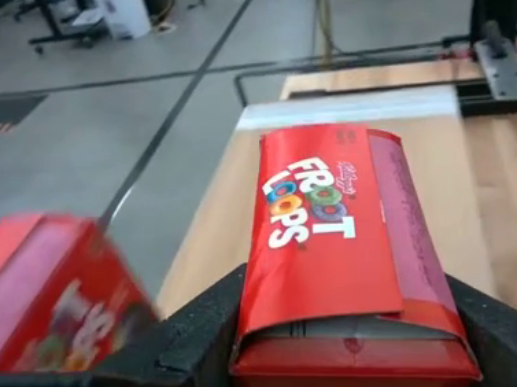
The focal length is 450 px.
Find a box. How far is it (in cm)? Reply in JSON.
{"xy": [354, 367], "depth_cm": 7.0}
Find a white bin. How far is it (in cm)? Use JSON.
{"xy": [125, 28], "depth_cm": 368.9}
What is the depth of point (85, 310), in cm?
14.0
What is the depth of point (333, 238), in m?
0.084
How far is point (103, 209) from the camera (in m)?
2.071
